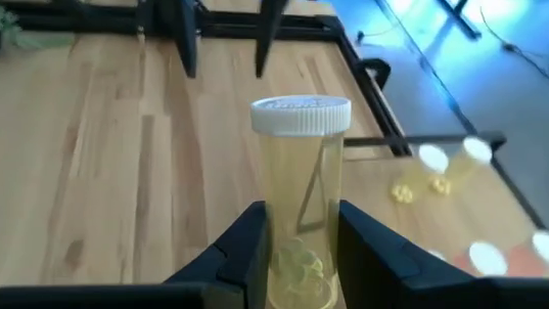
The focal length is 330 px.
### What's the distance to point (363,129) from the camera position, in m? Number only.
0.593

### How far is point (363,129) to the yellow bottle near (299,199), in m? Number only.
0.529

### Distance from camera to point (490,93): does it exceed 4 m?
no

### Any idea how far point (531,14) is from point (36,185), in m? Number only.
4.087

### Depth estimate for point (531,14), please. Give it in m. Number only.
3.137

